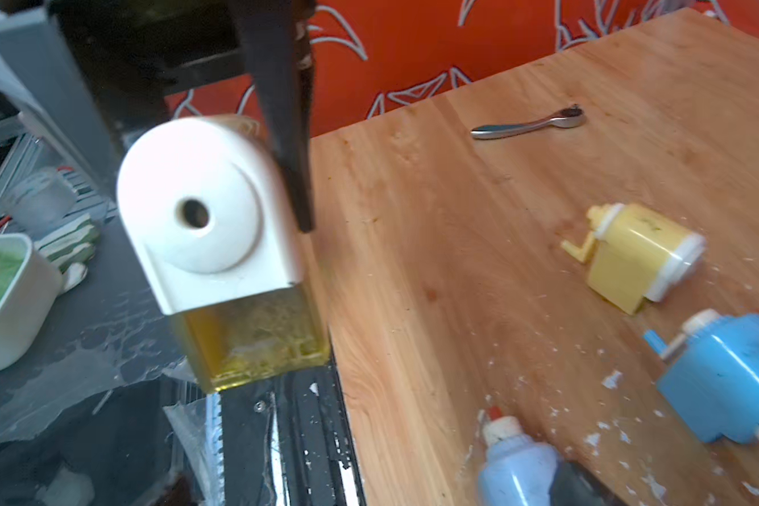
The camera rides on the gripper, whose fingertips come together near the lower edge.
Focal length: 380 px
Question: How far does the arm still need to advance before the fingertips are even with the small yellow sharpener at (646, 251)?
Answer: 22.5 cm

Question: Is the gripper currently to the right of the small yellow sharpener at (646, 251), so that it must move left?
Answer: No

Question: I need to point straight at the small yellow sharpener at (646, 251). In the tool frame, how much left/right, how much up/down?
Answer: 22.4 cm to the right and 4.1 cm down

